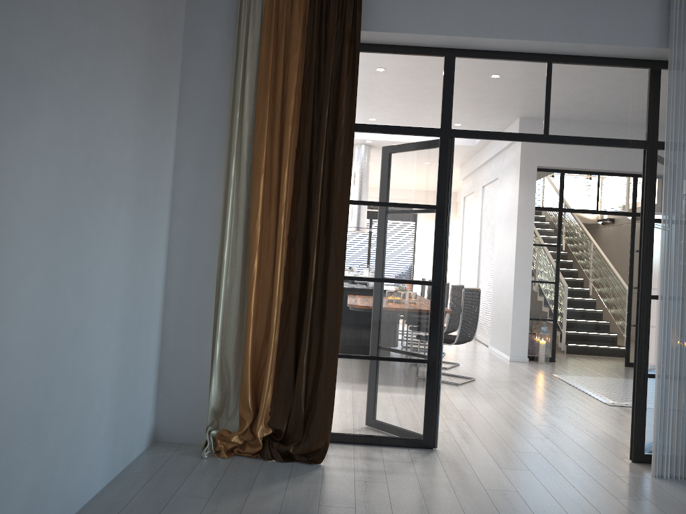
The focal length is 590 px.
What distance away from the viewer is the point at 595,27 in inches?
150

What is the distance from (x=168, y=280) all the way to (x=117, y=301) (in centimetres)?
77

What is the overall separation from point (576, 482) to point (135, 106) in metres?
3.27

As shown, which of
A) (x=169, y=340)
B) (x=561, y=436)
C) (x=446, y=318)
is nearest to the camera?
(x=169, y=340)

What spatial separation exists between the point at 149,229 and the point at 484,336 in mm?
7390

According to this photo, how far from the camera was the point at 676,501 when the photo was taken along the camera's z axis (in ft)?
10.7

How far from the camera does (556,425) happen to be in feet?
15.7

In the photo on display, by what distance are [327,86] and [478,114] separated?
1.08 m

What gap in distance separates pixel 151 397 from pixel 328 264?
137cm

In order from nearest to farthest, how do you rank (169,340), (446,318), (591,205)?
1. (169,340)
2. (591,205)
3. (446,318)

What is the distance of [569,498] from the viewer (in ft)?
10.6

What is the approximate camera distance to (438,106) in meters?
4.03

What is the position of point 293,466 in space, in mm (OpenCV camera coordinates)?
(-286, 1309, 3448)

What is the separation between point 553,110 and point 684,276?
136cm

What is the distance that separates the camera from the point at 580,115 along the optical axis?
13.2 feet

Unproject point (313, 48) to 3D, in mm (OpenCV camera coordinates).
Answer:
(-188, -1215, 3737)

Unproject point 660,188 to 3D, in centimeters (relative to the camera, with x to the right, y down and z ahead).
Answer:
(214, -36, 400)

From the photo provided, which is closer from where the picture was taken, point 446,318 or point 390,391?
point 390,391

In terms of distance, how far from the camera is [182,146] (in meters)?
3.82

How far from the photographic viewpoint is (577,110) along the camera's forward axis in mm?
4023

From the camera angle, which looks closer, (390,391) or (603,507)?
(603,507)

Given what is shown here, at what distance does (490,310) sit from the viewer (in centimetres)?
947

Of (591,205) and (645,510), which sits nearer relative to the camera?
(645,510)
